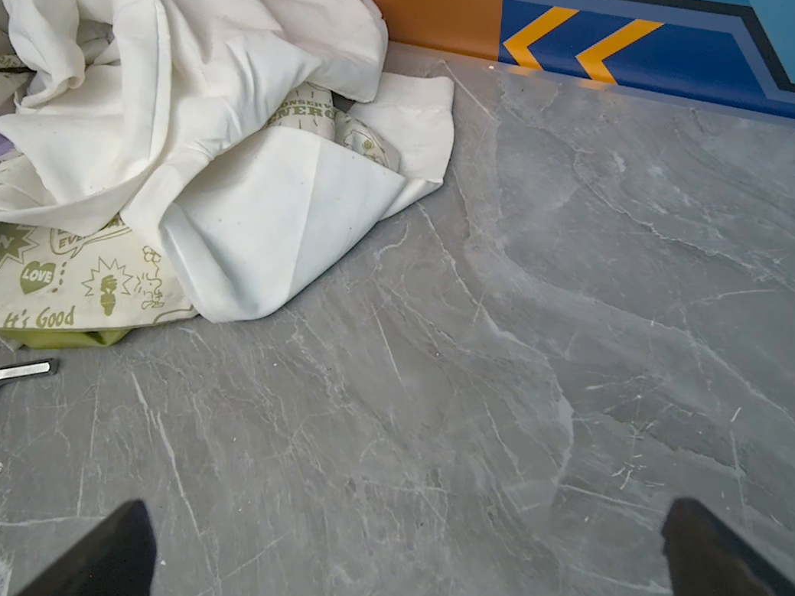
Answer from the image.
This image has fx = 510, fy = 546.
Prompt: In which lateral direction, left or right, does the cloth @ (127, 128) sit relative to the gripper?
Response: Left

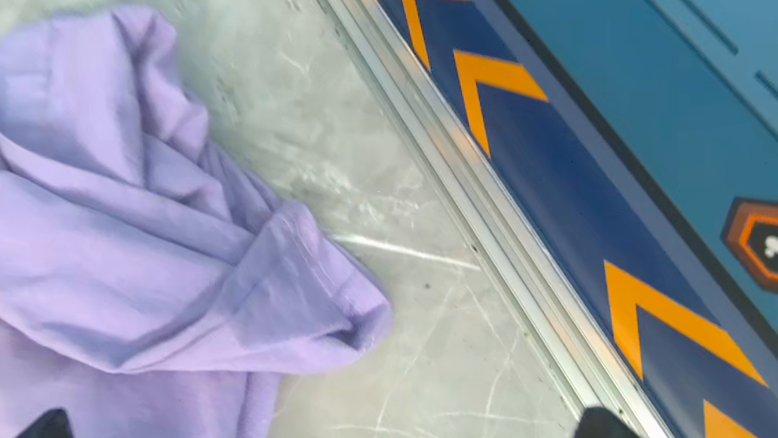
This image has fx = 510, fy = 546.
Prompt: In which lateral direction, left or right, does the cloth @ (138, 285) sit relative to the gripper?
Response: Left

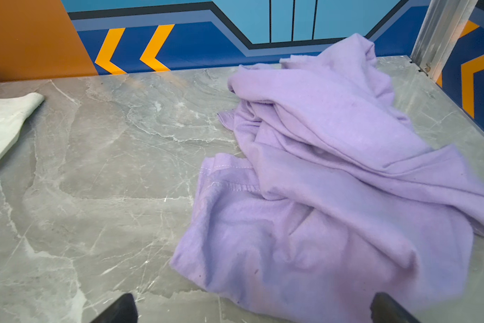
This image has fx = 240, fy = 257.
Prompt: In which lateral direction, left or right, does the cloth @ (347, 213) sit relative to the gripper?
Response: Right

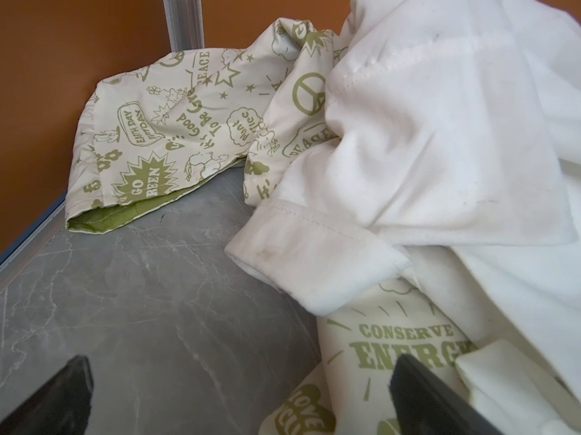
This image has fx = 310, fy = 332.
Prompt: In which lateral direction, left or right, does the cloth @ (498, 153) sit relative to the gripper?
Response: Right

